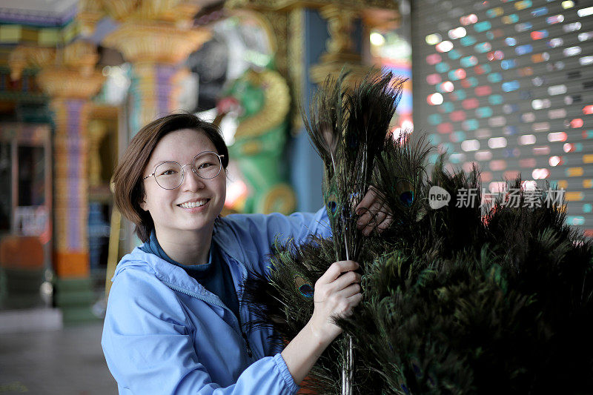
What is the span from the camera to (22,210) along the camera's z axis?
8461mm

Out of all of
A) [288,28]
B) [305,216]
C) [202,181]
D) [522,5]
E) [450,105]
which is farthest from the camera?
[288,28]

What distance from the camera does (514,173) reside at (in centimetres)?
209

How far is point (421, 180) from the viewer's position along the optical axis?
1.10 m

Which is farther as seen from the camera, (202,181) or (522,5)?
(522,5)

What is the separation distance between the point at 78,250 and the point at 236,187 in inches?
134

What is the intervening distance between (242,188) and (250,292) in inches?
124

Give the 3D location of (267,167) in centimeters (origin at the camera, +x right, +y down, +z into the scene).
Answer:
(-17, -18, 369)

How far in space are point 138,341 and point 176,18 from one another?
3.88 metres

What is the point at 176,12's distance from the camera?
4.53 metres

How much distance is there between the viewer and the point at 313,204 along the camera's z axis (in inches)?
141

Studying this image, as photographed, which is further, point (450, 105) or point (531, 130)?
point (450, 105)

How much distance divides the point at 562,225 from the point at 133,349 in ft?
2.78

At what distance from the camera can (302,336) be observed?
1.05 meters

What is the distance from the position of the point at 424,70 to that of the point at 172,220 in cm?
152

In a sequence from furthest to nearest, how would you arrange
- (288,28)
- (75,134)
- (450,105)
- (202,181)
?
(75,134) > (288,28) > (450,105) > (202,181)

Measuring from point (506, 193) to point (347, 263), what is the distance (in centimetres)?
40

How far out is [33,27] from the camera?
7.19 m

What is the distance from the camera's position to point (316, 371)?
44.7 inches

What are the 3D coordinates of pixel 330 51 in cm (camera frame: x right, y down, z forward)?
(19, -84, 350)

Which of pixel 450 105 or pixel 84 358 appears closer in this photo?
pixel 450 105

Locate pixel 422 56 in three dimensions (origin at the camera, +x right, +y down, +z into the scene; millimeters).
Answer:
(524, -583, 2529)

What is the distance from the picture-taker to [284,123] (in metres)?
3.66
